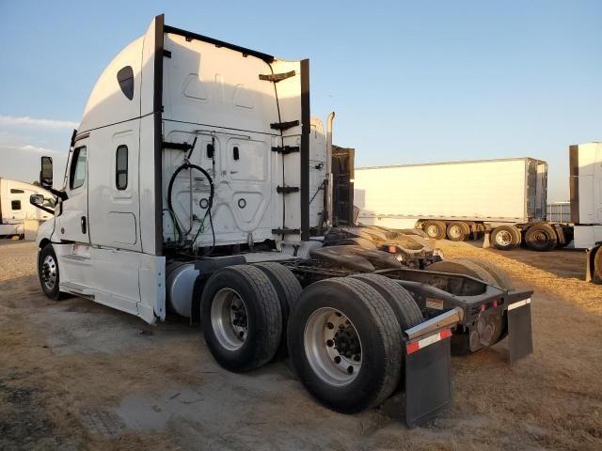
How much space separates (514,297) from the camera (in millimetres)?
4434

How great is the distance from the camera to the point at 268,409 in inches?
153

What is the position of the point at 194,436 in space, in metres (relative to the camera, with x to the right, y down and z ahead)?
(-0.79, 1.56, 3.43)

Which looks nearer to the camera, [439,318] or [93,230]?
[439,318]

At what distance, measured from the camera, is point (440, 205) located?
23.6 m

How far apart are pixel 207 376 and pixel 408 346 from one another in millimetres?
2289

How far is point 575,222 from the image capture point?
13547mm

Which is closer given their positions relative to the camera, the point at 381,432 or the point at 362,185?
the point at 381,432

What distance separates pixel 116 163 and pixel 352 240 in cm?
534

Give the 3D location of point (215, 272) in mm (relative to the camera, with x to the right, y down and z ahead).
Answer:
(-943, 516, 5145)

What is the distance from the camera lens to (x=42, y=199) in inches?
312

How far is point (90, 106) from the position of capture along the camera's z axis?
6984 millimetres

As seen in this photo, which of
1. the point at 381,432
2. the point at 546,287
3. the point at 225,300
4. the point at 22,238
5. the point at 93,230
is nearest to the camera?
the point at 381,432

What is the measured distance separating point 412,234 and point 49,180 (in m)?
9.90

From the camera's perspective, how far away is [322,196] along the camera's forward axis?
12.3 meters

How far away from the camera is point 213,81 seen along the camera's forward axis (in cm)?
652

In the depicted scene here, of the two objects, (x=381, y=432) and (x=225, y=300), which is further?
(x=225, y=300)

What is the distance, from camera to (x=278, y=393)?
4.21 metres

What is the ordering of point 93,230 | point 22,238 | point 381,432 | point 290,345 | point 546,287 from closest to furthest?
point 381,432 → point 290,345 → point 93,230 → point 546,287 → point 22,238

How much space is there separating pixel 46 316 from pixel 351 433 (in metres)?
5.74

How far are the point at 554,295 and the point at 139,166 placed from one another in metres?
8.08

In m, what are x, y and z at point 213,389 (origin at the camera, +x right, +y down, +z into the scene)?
(-0.81, 1.53, 4.34)

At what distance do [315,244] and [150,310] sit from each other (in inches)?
102
